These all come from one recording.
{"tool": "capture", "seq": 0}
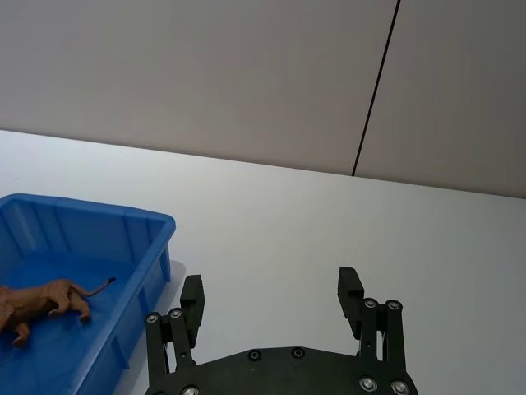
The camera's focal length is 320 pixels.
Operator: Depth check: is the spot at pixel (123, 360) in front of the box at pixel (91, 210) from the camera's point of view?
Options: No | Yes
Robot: Yes
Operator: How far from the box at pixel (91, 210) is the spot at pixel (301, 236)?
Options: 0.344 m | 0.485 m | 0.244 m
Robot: 0.244 m
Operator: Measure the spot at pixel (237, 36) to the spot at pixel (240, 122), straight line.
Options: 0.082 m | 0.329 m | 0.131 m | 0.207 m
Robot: 0.131 m
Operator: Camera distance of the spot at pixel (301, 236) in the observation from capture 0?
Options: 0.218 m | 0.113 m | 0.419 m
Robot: 0.419 m
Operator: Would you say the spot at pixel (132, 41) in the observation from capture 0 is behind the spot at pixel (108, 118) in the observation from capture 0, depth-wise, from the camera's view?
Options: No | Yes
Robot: No
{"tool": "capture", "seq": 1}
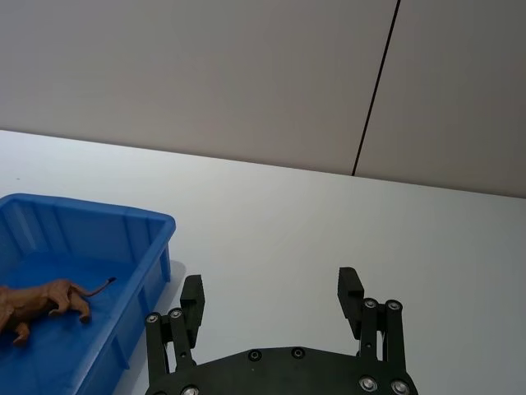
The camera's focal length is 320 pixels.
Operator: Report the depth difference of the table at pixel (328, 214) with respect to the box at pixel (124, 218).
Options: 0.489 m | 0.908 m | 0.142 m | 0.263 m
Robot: 0.142 m
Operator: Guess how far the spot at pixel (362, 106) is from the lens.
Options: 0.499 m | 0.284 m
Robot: 0.499 m
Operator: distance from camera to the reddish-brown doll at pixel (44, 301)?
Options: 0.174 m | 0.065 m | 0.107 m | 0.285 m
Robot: 0.285 m
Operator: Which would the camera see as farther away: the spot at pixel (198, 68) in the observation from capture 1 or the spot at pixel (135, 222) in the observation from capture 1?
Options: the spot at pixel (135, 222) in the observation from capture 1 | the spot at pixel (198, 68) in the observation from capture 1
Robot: the spot at pixel (198, 68) in the observation from capture 1
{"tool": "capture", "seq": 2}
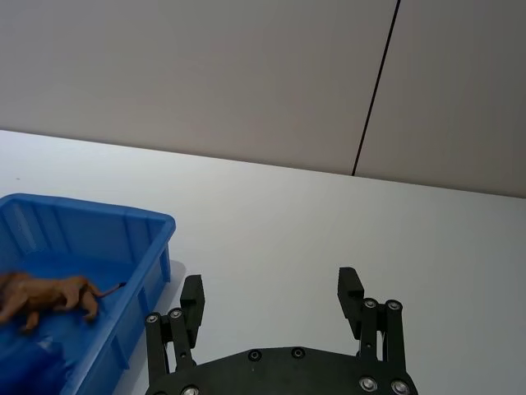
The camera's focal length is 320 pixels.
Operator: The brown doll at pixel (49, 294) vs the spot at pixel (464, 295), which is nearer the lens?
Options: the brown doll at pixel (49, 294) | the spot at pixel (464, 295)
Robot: the brown doll at pixel (49, 294)
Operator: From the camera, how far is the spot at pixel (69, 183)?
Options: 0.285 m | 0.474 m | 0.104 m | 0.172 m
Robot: 0.474 m
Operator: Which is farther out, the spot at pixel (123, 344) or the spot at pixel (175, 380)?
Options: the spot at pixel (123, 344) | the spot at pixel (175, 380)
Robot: the spot at pixel (123, 344)
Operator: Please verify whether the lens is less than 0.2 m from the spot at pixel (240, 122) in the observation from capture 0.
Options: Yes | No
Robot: No
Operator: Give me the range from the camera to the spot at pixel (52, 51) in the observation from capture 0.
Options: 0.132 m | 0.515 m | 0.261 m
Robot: 0.515 m
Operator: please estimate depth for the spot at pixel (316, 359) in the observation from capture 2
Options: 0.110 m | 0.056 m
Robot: 0.110 m
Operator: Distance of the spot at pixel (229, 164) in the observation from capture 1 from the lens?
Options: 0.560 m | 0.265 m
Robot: 0.560 m
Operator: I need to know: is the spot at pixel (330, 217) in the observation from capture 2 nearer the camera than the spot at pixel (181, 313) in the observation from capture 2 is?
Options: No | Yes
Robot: No
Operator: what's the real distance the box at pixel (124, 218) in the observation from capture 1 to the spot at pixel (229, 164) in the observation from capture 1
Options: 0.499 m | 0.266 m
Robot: 0.266 m
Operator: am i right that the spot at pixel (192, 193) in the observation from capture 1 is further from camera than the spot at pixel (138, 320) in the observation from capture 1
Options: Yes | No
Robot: Yes
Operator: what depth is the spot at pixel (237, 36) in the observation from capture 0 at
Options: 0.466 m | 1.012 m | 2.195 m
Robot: 0.466 m
